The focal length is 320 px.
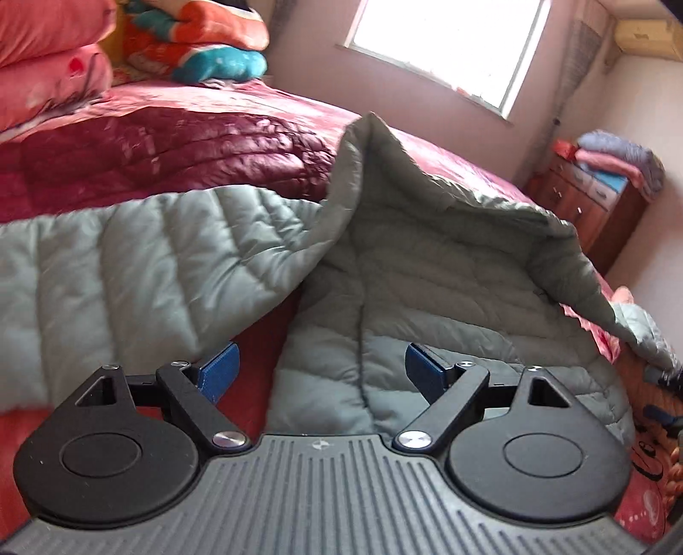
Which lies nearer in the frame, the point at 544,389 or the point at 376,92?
the point at 544,389

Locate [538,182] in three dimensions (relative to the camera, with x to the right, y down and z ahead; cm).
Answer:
(162.1, -69.7, 194.7)

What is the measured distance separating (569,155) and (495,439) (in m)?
2.36

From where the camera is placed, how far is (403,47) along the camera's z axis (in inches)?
71.77

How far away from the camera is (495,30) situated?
157.0 cm

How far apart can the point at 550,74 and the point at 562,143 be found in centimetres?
58.3

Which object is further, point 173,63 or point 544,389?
point 173,63

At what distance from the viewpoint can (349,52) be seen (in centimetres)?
184.5

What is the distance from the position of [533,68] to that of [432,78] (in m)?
0.84

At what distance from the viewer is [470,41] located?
1.68m

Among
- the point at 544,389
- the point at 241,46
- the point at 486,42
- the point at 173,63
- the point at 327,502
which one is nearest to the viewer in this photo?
the point at 327,502

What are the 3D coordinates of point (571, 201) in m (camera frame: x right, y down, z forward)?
(1.551, -0.454, 1.518)

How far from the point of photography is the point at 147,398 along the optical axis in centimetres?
8.0

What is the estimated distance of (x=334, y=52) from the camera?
72.99 inches

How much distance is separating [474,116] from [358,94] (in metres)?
0.87

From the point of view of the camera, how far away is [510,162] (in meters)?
2.05

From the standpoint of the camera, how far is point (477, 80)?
1.85 metres
